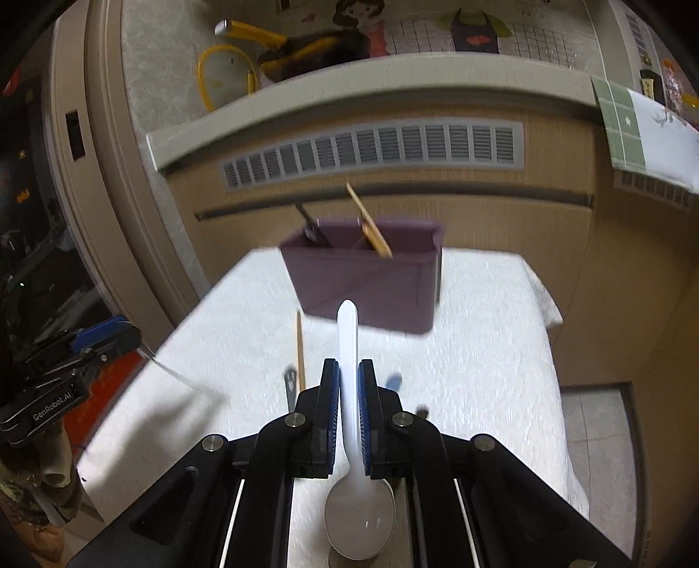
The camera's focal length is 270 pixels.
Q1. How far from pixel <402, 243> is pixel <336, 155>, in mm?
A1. 222 mm

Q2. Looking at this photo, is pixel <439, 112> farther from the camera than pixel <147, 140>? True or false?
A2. false

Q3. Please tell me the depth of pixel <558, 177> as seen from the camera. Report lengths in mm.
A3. 309 mm

